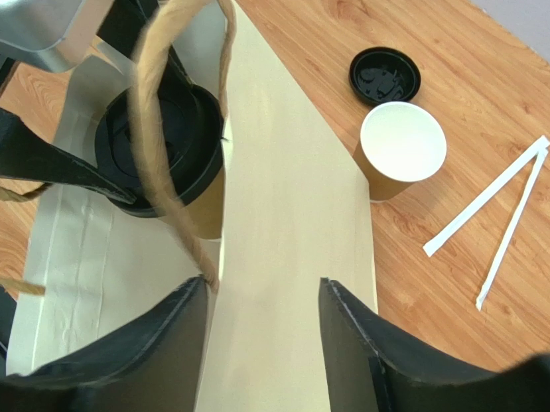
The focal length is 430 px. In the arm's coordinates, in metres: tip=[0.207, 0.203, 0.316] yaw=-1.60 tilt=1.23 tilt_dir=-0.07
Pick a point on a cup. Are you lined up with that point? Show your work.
Cup: pixel (400, 151)
Going straight down, the gripper lands at: (230, 355)
Error right in the image ≈ 0.159 m
Error up in the image ≈ 0.187 m
Image right, in the arm's axes = (cos(yaw), sin(yaw)) = (cos(-1.60), sin(-1.60)) = (-0.029, -1.000)
Image up, in the arm's axes = (-sin(yaw), cos(yaw)) = (1.000, -0.029)
Move = error right × image right + error up × image up = 0.159 × (-0.029, -1.000) + 0.187 × (1.000, -0.029) = (0.182, -0.164) m
New position = tip + move = (0.207, 0.203) + (0.182, -0.164) = (0.389, 0.039) m
Length of the move = √(0.182² + (-0.164)²) = 0.245 m
Lined up (within 0.02 m)? 0.245 ≥ 0.02, so no
